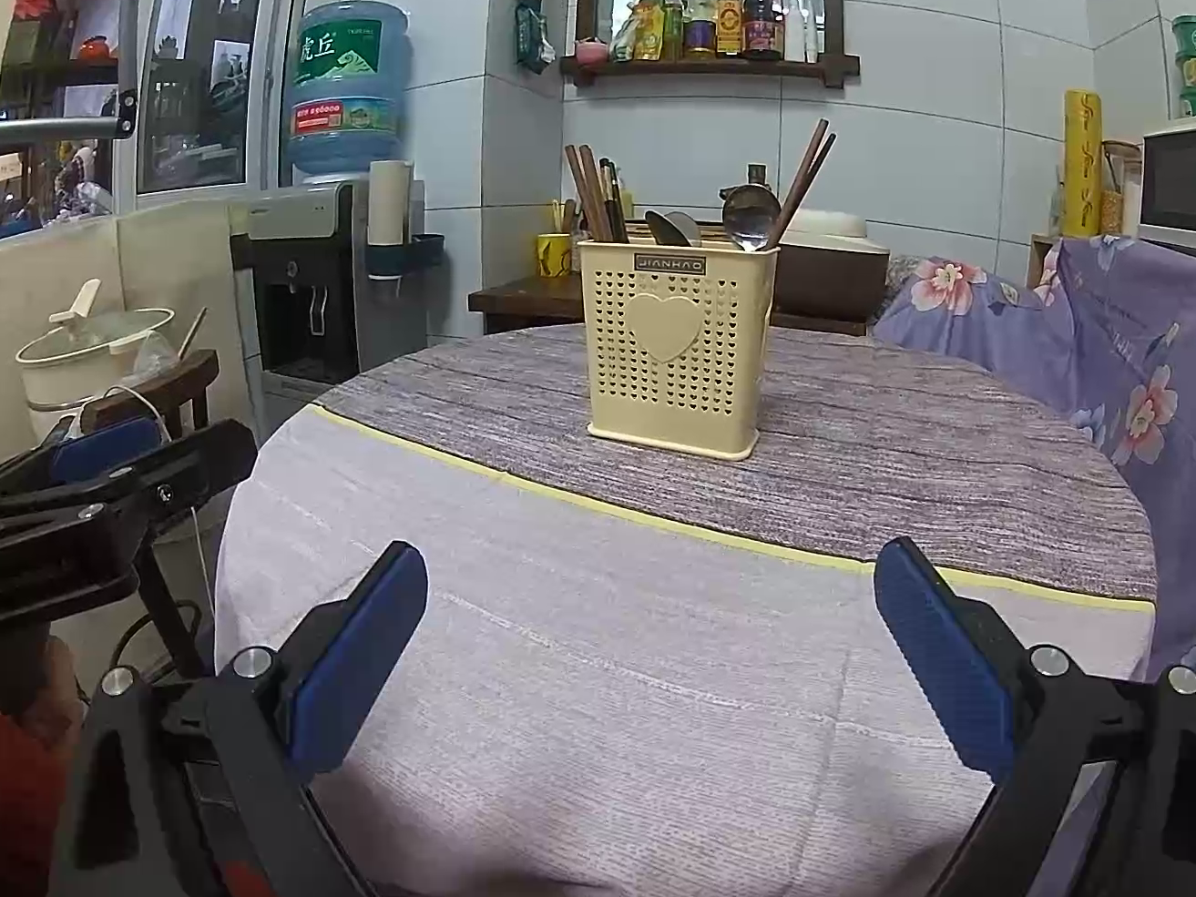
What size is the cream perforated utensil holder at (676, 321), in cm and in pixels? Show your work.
Physical size ≈ 13.3 cm
Edge pixels: (588, 339), (764, 355)
Apparent size = √((764 - 588)² + (355 - 339)²) = 177 px
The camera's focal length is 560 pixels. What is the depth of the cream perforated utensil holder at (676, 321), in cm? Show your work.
Distance from the camera = focal length · physical size / apparent size = 560 · 13.3 / 177 = 42.1 cm
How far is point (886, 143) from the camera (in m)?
1.221
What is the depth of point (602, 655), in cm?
22.5
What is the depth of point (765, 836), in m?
0.135
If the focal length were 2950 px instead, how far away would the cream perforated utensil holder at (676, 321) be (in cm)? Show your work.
Distance from the camera = focal length · physical size / apparent size = 2950 · 13.3 / 177 = 221.7 cm
